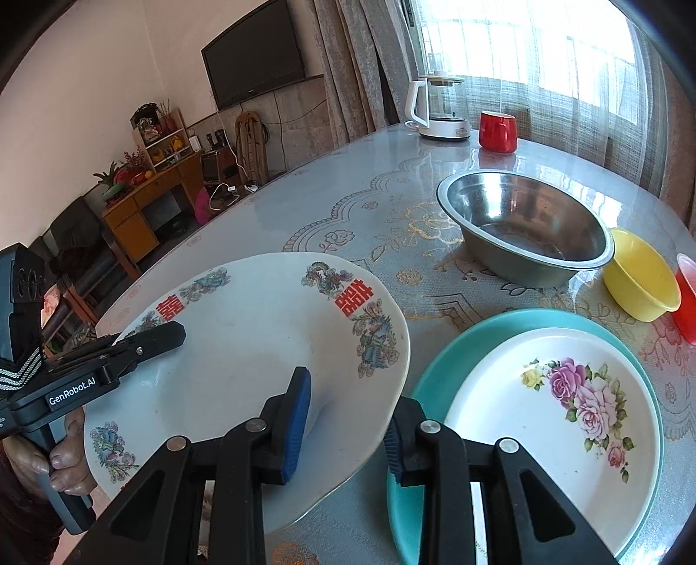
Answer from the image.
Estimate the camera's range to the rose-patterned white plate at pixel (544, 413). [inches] approximately 4.4 in
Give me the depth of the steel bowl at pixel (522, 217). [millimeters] approximately 226 mm
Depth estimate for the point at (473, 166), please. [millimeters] approximately 387 mm
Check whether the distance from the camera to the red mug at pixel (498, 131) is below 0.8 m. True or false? true
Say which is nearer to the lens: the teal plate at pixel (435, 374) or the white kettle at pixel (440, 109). the teal plate
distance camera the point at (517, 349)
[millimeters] approximately 123 mm
